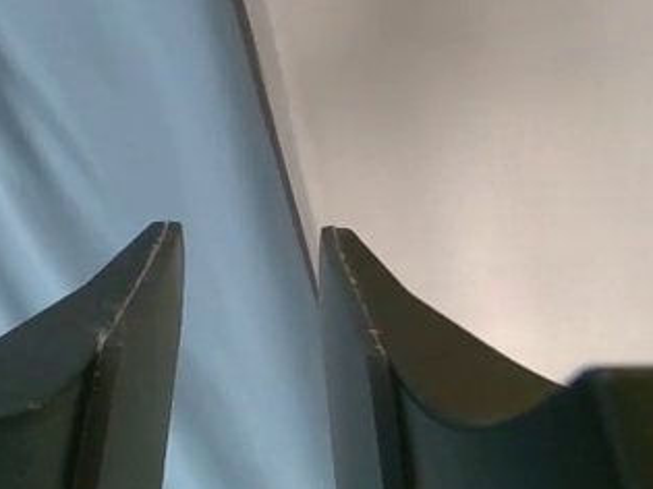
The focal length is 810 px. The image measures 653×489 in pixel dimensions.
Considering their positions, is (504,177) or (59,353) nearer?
(59,353)

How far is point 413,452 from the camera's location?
0.216 feet

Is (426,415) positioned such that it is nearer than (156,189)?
Yes

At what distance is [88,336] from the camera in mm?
90

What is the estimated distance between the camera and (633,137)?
0.189 m

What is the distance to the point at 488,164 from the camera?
0.201m

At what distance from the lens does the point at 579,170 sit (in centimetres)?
19.5

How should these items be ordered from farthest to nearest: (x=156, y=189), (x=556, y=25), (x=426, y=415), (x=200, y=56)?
(x=156, y=189) → (x=200, y=56) → (x=556, y=25) → (x=426, y=415)

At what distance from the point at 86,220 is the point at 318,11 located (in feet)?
0.316

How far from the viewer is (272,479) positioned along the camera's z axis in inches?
10.43

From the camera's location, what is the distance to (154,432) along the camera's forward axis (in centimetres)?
11.8

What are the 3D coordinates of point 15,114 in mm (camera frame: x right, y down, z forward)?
(-90, -37, 227)

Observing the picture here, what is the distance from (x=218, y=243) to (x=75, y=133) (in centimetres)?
5.1

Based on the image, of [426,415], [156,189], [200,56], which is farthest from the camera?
[156,189]

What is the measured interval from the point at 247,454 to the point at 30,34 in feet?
0.475

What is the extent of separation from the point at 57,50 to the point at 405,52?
0.310 feet

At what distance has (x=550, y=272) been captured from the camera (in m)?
0.208

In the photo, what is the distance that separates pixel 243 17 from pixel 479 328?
0.102 m

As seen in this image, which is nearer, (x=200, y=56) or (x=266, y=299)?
(x=200, y=56)

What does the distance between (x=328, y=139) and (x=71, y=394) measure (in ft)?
0.475

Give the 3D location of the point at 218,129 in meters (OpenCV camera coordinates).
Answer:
(-0.029, -0.031, 0.213)

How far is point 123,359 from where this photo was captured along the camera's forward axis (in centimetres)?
8.9

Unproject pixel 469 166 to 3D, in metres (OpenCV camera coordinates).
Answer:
(0.035, -0.020, 0.202)
